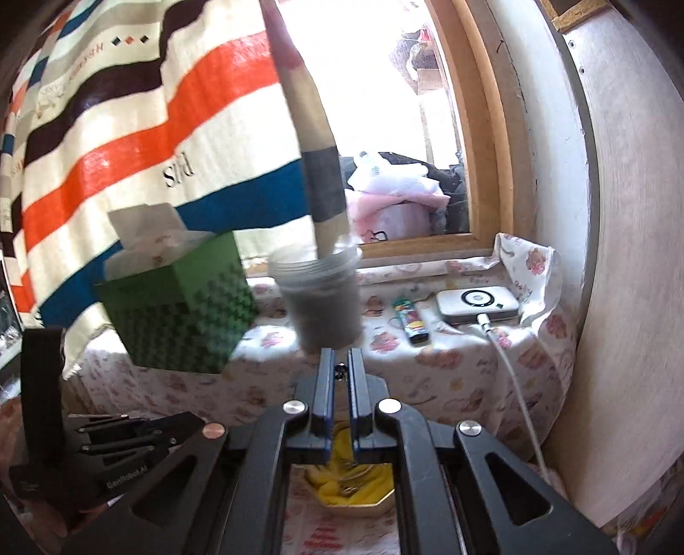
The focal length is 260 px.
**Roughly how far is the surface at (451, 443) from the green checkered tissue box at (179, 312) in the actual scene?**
Estimated: 25.2 centimetres.

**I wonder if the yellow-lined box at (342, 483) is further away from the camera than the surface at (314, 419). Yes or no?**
Yes

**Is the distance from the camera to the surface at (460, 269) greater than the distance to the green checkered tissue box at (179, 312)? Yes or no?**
Yes

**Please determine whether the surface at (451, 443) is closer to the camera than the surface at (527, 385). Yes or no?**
Yes

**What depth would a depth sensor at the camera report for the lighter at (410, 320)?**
Its depth is about 27.9 centimetres.

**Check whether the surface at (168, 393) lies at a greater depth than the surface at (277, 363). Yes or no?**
Yes

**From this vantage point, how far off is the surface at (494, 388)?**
It's 23.5 centimetres away.

